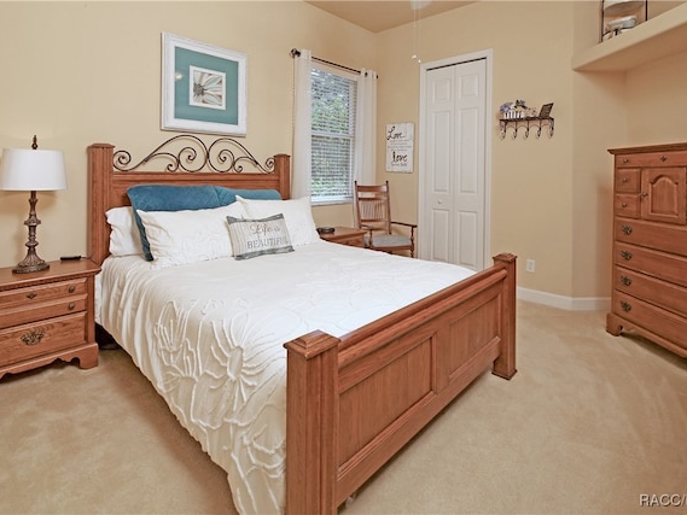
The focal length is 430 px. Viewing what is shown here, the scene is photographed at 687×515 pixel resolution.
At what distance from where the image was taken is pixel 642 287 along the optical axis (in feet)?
9.29

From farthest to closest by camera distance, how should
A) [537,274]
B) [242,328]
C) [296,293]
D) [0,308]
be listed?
[537,274], [0,308], [296,293], [242,328]

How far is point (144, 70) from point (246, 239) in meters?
1.52

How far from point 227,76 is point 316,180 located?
1.38 m

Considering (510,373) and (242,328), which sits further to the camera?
(510,373)

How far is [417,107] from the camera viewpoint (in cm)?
464

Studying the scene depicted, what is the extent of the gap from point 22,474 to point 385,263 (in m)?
1.90

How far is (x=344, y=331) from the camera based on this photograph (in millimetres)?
1506

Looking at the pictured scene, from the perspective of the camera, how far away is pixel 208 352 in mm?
1604

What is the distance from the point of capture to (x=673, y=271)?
260 cm

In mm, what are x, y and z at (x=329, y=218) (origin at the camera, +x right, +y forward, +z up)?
(-157, 4640, 418)

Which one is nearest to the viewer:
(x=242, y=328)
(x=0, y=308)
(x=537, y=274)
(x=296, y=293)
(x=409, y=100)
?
(x=242, y=328)

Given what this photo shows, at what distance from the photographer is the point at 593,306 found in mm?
3761

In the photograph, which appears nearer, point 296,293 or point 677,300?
point 296,293

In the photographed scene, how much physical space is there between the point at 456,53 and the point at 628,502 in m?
4.01

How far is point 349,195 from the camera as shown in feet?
15.9

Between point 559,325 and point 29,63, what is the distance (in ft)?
13.2

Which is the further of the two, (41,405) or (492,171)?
(492,171)

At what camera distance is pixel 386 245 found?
4.22 m

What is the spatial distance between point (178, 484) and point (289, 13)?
392 centimetres

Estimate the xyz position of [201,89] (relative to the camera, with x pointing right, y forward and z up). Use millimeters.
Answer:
(-1120, 3368, 1319)

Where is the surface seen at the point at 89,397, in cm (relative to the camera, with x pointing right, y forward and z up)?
(-132, 222, -73)

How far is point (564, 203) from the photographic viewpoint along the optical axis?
370 cm
